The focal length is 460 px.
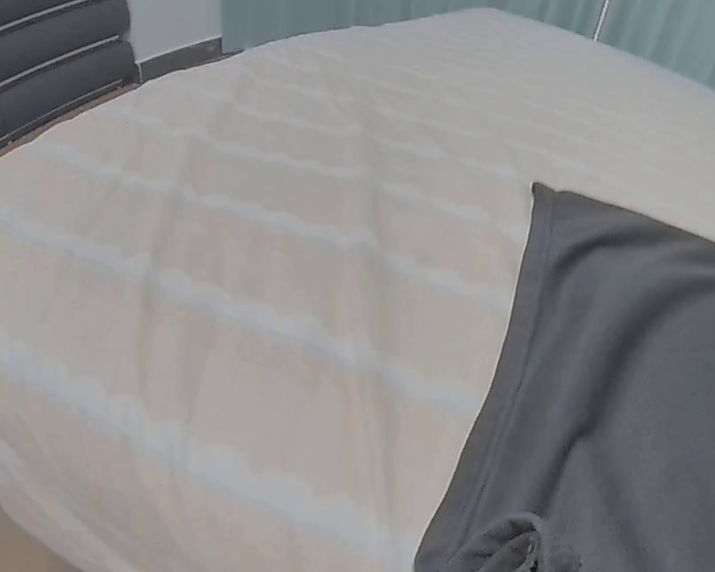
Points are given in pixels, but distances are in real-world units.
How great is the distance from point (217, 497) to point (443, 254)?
0.191 m

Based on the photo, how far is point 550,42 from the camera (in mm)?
982

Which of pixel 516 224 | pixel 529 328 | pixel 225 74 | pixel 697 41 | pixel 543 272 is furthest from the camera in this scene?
pixel 697 41

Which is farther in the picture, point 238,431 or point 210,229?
point 210,229

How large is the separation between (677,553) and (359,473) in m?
0.140

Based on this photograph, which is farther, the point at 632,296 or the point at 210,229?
the point at 210,229

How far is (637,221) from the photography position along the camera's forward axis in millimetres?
327

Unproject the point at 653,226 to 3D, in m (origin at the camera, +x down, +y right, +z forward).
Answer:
(-0.058, 0.233, 0.324)

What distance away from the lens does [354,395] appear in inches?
8.19

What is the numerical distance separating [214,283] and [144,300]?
3.9cm

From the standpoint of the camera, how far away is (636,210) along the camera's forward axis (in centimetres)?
36.1

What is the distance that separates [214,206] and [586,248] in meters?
0.254

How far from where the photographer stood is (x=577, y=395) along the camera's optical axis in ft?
0.646

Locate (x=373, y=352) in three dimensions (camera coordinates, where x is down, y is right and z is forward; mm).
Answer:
(32, 7, 227)

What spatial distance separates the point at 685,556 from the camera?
0.133 meters

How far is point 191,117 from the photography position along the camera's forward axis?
43.9cm

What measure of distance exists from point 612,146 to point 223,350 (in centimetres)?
47.3

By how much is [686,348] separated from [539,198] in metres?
0.166

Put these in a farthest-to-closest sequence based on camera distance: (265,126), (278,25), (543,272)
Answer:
1. (278,25)
2. (265,126)
3. (543,272)

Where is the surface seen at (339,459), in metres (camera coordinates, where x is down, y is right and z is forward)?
(0.071, -0.010, 0.185)

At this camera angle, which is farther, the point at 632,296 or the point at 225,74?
the point at 225,74

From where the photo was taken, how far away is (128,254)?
0.929ft

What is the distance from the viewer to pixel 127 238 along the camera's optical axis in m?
0.295
